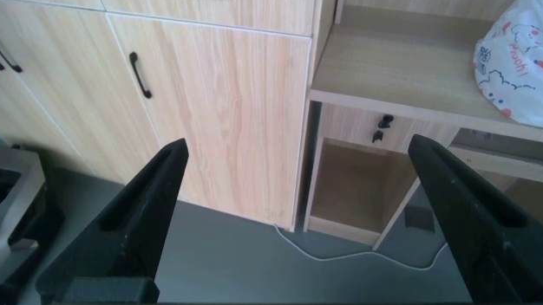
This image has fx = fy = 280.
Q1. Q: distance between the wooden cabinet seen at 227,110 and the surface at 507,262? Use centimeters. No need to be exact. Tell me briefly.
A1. About 62 cm.

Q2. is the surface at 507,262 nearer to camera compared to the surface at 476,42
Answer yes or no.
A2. yes

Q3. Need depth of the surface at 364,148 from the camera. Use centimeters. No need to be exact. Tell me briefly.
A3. Somewhere near 114 cm.

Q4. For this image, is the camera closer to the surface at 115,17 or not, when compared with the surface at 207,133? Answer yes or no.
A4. yes

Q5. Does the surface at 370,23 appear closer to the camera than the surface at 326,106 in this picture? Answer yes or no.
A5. no

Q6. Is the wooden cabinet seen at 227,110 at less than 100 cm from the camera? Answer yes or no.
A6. yes

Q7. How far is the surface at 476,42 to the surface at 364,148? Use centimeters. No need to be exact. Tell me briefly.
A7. About 53 cm apart.

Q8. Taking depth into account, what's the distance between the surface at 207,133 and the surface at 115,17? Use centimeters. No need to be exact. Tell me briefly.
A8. approx 31 cm

